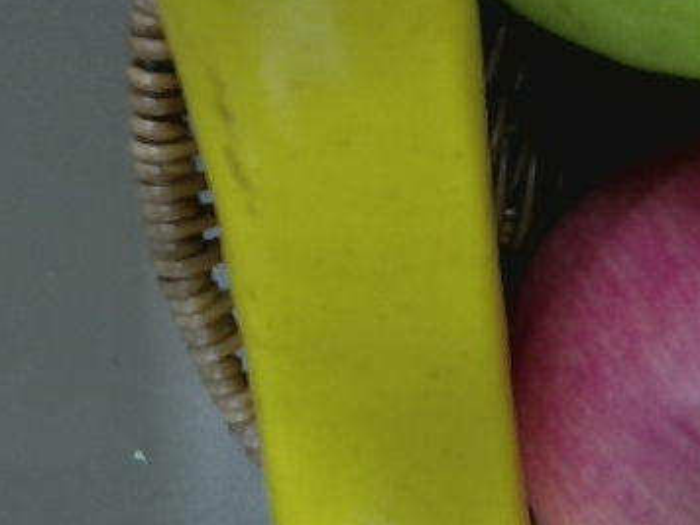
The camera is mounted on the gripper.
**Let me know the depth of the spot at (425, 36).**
9.8 cm

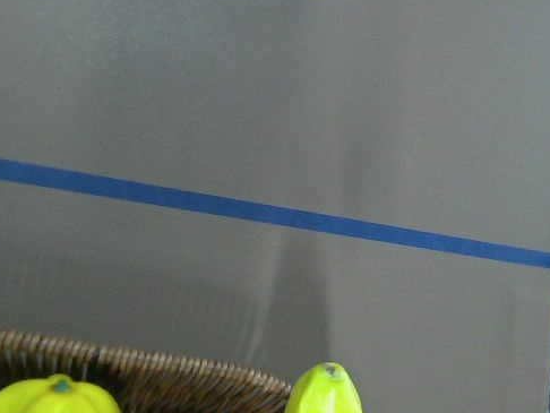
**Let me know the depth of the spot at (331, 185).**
30.2 cm

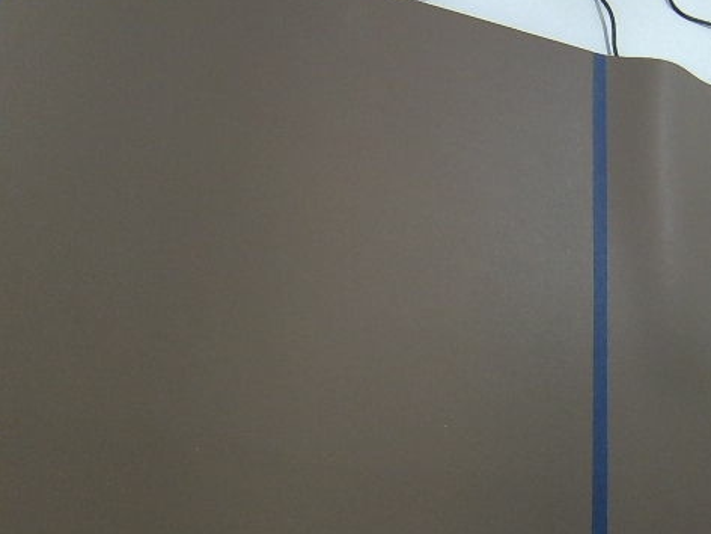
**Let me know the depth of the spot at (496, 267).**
44.0 cm

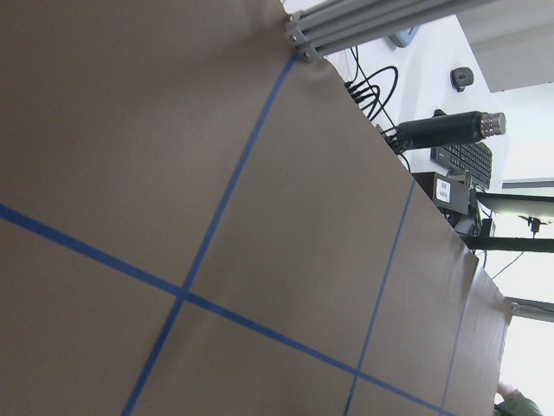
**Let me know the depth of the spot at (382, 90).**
92.3 cm

